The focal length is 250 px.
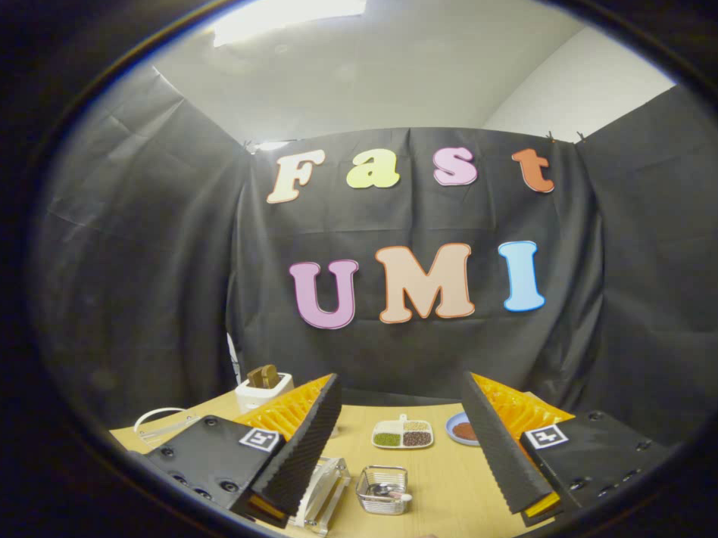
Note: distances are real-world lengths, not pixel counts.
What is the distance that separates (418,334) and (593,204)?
3.580 ft

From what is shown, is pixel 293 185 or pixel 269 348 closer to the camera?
pixel 269 348

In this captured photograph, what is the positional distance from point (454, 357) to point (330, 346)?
48.6 cm

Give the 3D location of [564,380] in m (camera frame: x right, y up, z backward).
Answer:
(0.807, -0.526, -0.641)

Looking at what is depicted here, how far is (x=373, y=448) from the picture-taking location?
1.565ft

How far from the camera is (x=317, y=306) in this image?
0.997m

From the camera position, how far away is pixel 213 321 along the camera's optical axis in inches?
40.05

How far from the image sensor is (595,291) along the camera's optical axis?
67.8 centimetres

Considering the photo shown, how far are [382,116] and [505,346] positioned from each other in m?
2.464

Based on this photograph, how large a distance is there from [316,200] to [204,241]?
1.965 feet

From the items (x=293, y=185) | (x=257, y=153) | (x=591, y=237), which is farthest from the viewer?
(x=257, y=153)

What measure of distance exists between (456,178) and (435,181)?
9.9 centimetres

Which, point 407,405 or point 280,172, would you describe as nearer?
point 407,405

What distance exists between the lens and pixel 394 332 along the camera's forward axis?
2.941 feet

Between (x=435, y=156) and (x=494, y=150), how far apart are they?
30.7 centimetres

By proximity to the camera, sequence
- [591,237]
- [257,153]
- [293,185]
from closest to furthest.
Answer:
[591,237] → [293,185] → [257,153]

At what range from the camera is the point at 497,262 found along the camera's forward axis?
855mm

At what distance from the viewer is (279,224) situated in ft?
3.697

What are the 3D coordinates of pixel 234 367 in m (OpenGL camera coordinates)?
(-0.667, -0.552, -1.065)

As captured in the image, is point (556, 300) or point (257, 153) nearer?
point (556, 300)

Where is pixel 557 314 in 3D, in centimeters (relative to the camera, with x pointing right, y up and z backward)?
(75.7, -19.8, -71.6)

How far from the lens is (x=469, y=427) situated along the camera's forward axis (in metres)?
0.492

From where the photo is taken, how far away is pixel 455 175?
0.976 m
